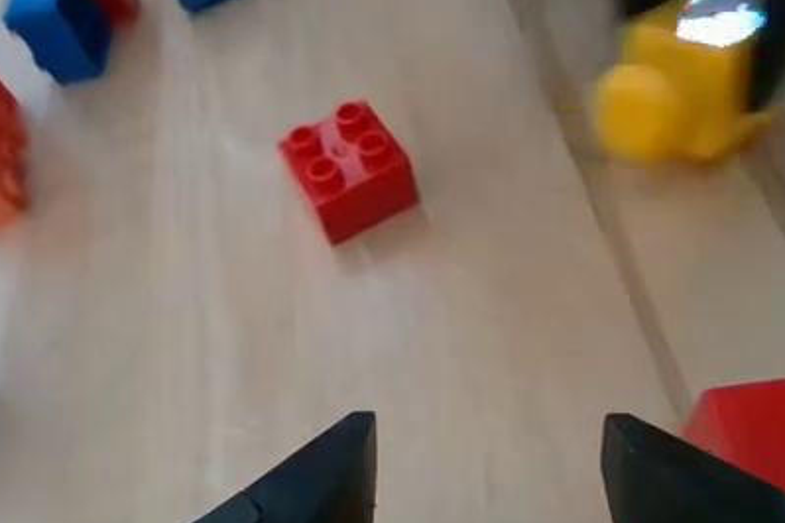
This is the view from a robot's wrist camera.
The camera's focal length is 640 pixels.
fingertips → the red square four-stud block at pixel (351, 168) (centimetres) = 11
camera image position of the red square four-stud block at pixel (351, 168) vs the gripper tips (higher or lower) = higher
